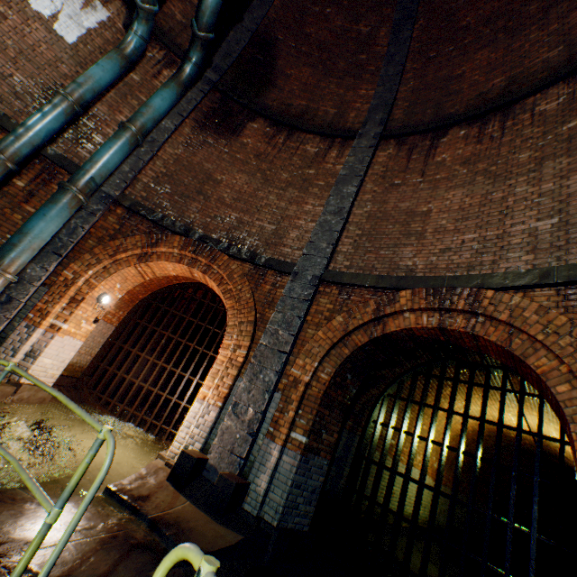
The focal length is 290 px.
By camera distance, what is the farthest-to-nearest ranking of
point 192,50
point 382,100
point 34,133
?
point 382,100 → point 192,50 → point 34,133

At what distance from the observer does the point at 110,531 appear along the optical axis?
316 centimetres

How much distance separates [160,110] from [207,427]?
7824 mm

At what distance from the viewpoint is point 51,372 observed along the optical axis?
629 centimetres

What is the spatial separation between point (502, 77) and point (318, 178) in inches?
196

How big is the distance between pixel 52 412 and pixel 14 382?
1.16 metres

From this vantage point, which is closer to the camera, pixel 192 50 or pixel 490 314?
pixel 490 314

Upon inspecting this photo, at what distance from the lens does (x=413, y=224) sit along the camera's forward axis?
20.4 ft

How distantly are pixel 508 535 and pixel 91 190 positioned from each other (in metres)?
10.5

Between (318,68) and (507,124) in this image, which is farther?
(318,68)

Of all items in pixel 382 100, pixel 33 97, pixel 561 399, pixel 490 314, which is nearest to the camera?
pixel 561 399

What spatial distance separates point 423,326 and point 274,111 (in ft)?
27.4

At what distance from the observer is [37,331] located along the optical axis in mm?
5848

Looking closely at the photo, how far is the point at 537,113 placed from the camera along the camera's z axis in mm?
5809

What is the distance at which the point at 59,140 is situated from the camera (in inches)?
269

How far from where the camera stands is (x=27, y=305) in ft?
19.7

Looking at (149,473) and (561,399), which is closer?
(561,399)

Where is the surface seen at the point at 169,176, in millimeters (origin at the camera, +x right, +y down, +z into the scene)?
(-3235, -3040, 7812)

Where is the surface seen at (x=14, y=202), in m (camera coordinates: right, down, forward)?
(-5.91, -1.86, 6.23)

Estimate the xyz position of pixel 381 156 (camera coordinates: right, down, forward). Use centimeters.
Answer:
(257, -364, 796)

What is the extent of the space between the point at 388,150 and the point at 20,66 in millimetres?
8976

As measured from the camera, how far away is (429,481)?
10.4 m

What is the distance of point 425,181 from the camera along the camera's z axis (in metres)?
6.73
